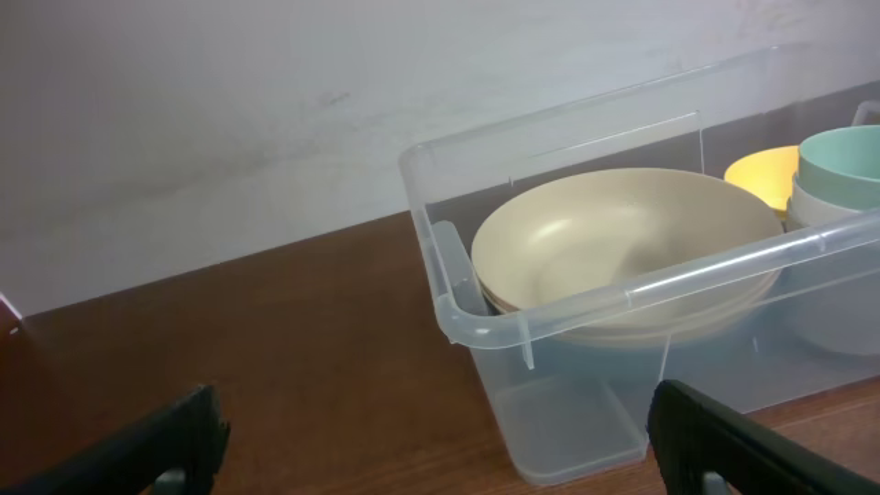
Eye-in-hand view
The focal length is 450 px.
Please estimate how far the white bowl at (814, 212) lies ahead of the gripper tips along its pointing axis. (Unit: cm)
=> 15.3cm along the approach axis.
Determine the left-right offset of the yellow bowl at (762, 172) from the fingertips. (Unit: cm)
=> Roughly 26.8cm to the right for the yellow bowl at (762, 172).
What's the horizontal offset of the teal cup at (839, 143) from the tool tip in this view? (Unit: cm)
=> Just about 23.0cm to the right.
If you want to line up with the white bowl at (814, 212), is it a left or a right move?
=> Pretty sure it's right.
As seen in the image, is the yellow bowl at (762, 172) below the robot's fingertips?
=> No.
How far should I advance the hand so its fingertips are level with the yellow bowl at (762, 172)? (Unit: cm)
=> 29.0cm or so.
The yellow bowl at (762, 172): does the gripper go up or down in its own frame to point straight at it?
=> In gripper coordinates, pointing straight at the yellow bowl at (762, 172) requires the gripper to move down.
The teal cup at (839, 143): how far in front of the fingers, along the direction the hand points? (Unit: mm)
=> 186mm ahead.
